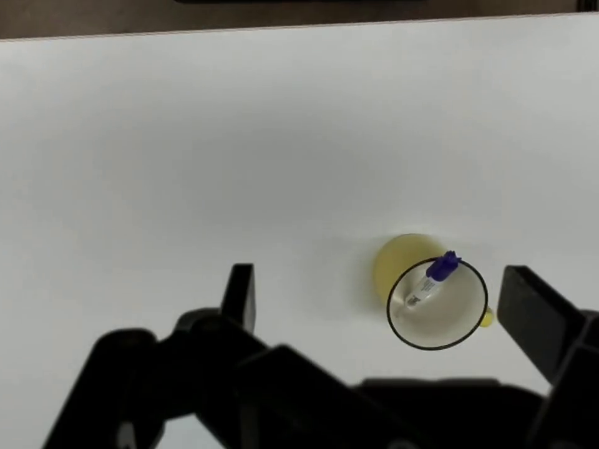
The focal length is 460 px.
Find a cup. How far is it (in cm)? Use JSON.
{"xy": [434, 325], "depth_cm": 46.6}
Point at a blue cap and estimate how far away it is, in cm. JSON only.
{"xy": [443, 267], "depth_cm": 39.7}
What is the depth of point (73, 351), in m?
0.52
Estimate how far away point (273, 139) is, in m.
0.46
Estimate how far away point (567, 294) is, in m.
0.53
